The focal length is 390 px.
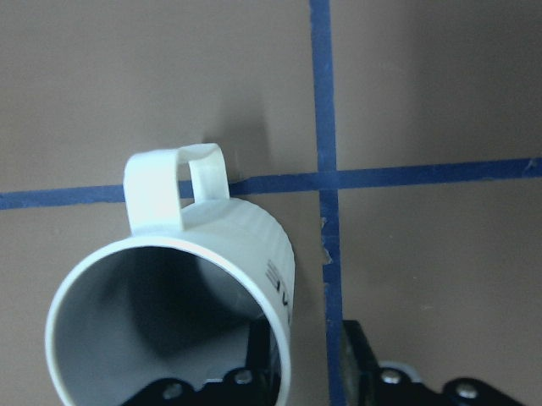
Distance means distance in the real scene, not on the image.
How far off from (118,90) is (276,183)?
0.321ft

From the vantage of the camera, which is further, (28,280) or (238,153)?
(28,280)

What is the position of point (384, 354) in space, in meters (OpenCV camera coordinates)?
(0.064, 0.086, 0.224)

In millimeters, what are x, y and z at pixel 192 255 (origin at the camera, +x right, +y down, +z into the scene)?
(-45, 28, 221)

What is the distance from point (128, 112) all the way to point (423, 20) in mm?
157

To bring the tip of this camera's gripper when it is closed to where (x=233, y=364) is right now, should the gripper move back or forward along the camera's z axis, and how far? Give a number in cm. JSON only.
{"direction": "forward", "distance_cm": 2.9}

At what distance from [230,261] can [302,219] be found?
0.322ft

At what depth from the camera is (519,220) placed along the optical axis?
0.203 meters

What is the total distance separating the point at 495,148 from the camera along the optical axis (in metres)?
0.197

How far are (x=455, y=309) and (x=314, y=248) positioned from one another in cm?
8.4

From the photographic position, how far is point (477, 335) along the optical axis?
8.55 inches

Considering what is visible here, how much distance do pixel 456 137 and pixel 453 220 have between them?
0.141ft

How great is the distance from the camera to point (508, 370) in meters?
0.219

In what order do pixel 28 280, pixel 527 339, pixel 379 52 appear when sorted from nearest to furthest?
pixel 379 52, pixel 527 339, pixel 28 280

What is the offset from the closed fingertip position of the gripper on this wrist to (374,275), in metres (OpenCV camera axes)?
(0.043, -0.019, 0.055)

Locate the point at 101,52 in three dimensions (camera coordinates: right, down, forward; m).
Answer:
(-0.090, -0.080, 0.206)

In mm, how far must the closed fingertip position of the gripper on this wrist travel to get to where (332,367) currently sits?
82

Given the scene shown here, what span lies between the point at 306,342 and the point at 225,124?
0.433 ft

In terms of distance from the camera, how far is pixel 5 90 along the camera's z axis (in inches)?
8.45

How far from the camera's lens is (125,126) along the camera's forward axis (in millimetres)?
212

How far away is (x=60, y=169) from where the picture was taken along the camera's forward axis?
0.221 metres

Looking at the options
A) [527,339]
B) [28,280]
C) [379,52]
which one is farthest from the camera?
[28,280]

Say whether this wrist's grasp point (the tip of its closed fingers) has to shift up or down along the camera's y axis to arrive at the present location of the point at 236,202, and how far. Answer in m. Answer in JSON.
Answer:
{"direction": "up", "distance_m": 0.059}

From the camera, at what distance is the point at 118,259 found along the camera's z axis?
0.156m

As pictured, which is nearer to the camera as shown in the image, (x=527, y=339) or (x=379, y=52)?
(x=379, y=52)

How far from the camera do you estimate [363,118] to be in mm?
200

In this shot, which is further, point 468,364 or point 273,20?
point 468,364
